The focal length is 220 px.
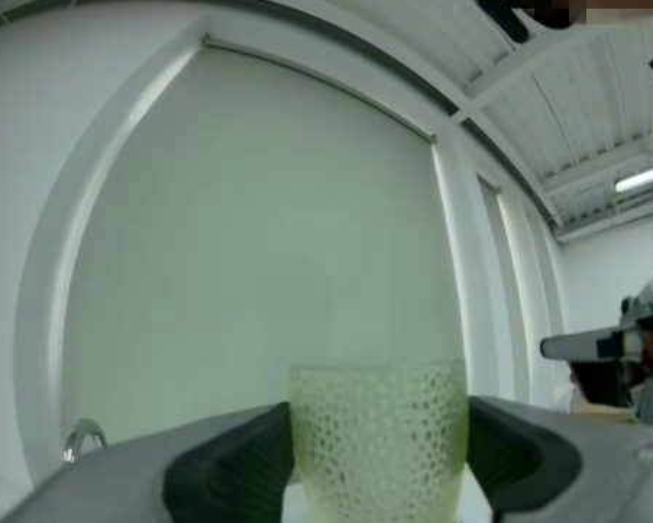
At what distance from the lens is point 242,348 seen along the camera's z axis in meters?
0.594

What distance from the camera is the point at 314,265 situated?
78.8 cm

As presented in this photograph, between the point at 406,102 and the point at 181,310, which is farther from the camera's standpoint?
the point at 406,102

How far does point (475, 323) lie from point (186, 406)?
1334 mm

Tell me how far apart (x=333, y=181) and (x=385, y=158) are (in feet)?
1.557

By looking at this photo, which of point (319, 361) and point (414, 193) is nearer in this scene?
point (319, 361)

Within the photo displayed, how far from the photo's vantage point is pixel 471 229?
1.185 meters

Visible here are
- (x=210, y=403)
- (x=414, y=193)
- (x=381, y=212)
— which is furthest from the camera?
(x=414, y=193)

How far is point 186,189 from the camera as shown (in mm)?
697

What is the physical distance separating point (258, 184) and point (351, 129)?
0.714 meters

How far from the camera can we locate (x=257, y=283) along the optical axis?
0.685 m

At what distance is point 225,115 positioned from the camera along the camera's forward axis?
0.867 metres

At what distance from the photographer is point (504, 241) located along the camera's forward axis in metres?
1.800

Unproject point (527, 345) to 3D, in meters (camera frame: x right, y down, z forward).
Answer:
(1.932, 0.765, 1.462)

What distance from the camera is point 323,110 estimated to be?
115.2cm

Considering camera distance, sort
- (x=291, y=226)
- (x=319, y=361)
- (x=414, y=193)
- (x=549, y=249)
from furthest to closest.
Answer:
(x=549, y=249)
(x=414, y=193)
(x=291, y=226)
(x=319, y=361)

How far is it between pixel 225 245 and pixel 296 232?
0.248m

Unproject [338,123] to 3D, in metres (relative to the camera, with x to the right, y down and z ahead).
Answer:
(0.044, -0.776, 1.160)

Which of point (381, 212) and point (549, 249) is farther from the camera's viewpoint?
point (549, 249)

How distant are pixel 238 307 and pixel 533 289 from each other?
2504mm

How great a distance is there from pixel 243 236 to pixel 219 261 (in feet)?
0.376

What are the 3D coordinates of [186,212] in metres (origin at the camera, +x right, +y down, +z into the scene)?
(-0.455, -0.167, 0.672)

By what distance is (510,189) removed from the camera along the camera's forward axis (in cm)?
200.6
